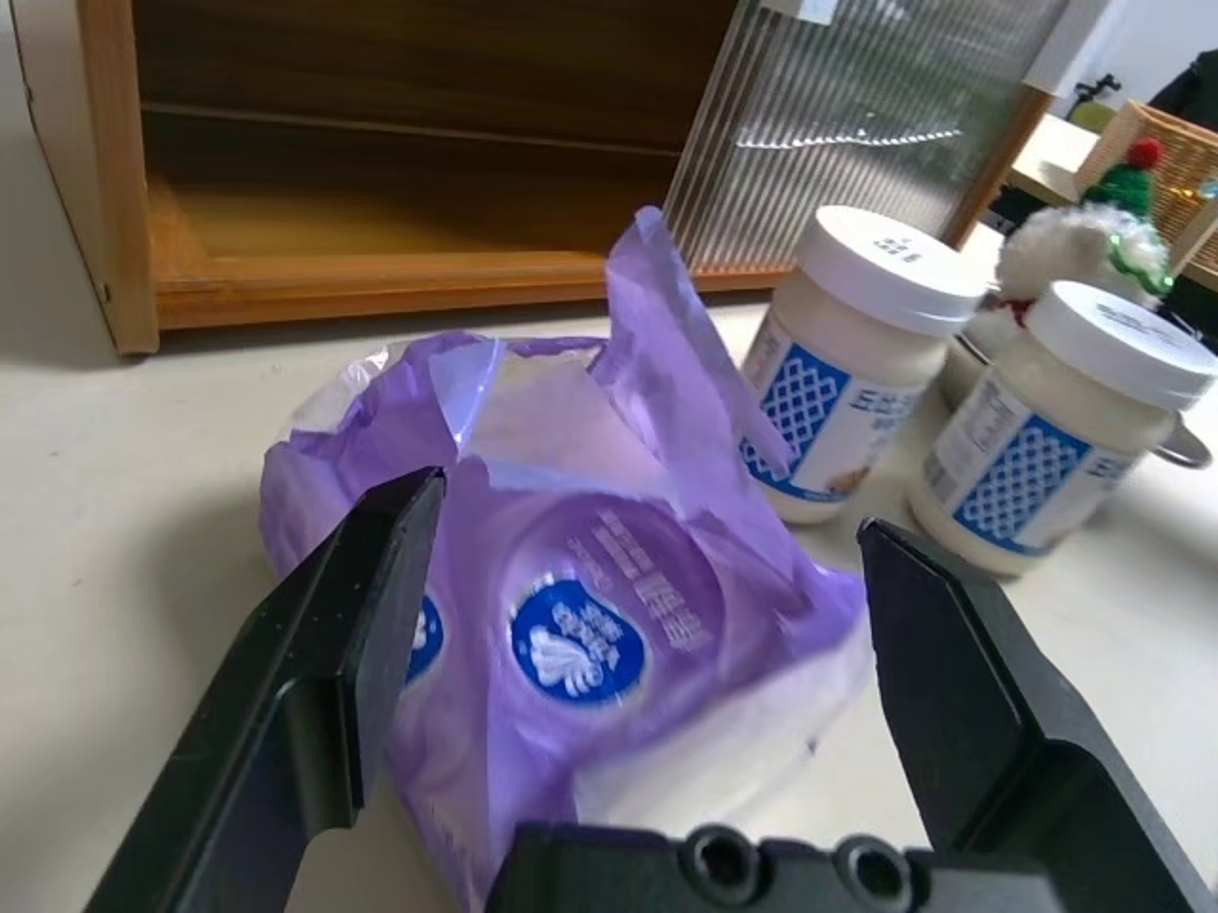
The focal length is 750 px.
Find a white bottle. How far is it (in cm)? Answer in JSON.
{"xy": [857, 331], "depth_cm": 21.8}
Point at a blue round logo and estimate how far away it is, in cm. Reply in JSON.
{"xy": [577, 647], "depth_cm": 14.4}
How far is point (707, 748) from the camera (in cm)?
15.3
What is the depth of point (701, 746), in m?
0.151
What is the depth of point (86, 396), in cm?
22.4
